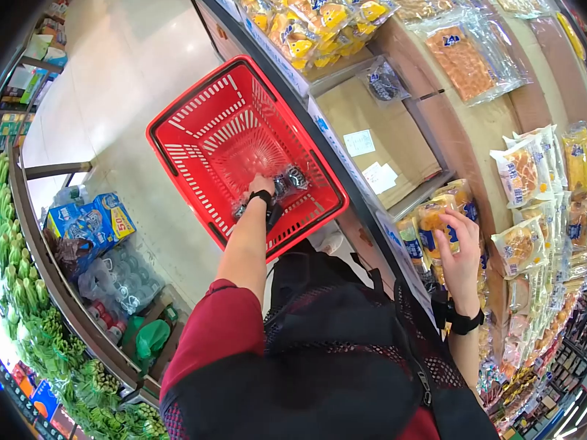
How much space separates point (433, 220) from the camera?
1.211 feet

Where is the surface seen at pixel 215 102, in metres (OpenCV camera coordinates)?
(-0.228, -0.337, 0.558)

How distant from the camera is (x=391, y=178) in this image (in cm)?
45.7

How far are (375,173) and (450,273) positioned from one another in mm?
271

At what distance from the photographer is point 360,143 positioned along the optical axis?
0.458 m

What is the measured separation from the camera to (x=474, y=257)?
236mm

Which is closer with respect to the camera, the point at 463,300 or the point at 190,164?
the point at 463,300

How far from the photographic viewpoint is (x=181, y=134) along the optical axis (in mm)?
593

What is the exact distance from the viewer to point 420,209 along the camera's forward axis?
0.394 metres

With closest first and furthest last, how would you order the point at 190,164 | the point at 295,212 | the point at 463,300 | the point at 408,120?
the point at 463,300 < the point at 408,120 < the point at 190,164 < the point at 295,212

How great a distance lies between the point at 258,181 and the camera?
57.6 centimetres

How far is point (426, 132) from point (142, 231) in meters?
1.594

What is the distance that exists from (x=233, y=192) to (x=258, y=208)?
30.7cm

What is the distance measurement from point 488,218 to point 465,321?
9.52 inches

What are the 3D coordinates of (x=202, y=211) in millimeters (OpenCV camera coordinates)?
(-223, -22, 523)

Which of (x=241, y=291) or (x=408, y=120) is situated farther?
(x=408, y=120)

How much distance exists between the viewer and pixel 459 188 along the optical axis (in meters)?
0.371

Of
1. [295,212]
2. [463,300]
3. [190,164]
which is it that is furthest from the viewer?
[295,212]

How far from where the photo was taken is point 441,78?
0.843 feet

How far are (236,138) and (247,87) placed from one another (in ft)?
0.668

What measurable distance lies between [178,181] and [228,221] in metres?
0.183

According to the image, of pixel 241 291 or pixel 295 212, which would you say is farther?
pixel 295 212

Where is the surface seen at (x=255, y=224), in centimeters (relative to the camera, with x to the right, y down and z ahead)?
(-7.0, 0.8, 41.3)
